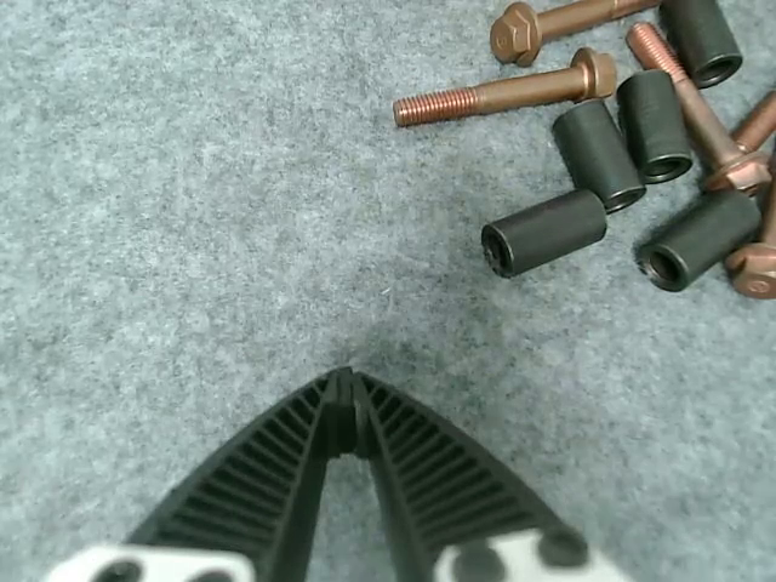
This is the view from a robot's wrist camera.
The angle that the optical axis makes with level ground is 71 degrees.
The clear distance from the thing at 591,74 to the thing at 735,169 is 2.0 cm.
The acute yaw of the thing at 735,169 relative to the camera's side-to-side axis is 75 degrees.
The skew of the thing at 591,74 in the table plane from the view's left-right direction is 8 degrees.
